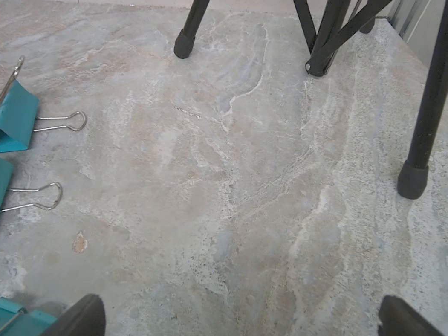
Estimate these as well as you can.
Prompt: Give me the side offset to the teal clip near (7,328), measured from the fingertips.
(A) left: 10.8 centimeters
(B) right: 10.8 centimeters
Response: (A)

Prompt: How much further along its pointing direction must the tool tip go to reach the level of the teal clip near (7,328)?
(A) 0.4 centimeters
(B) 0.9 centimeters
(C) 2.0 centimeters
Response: (C)

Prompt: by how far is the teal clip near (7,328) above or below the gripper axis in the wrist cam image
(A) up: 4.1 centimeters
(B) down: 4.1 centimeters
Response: (B)

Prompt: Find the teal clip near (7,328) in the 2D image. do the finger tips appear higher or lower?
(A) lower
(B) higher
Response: (B)

